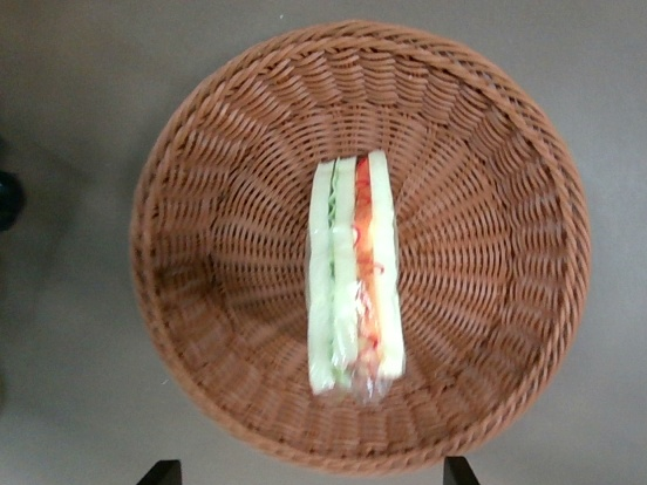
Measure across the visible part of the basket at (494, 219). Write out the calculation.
Actual size: about 28.9 cm
Edge pixels: (131, 247), (588, 247)
Size in the image = 588 - 131 = 457 px
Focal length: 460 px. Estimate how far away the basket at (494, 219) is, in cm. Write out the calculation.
Depth = focal length * actual size / size in the image = 460 * 28.9 / 457 = 29.1 cm
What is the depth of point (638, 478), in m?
0.384
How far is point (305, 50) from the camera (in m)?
0.263
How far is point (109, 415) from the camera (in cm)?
38.2
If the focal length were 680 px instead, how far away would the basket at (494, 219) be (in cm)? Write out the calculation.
Depth = focal length * actual size / size in the image = 680 * 28.9 / 457 = 43.0 cm
